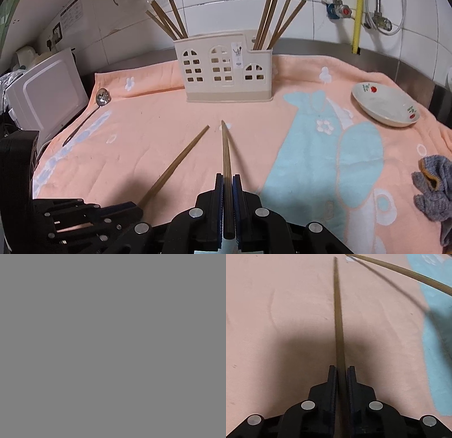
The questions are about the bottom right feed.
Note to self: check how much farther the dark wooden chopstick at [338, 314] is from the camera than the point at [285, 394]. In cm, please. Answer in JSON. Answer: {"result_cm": 4.9}
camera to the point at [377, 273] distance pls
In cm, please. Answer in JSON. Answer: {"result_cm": 22.1}
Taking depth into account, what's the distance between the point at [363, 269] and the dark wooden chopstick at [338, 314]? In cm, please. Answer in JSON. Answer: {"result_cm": 9.7}
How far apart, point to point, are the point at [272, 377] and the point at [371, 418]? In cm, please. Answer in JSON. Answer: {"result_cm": 8.2}
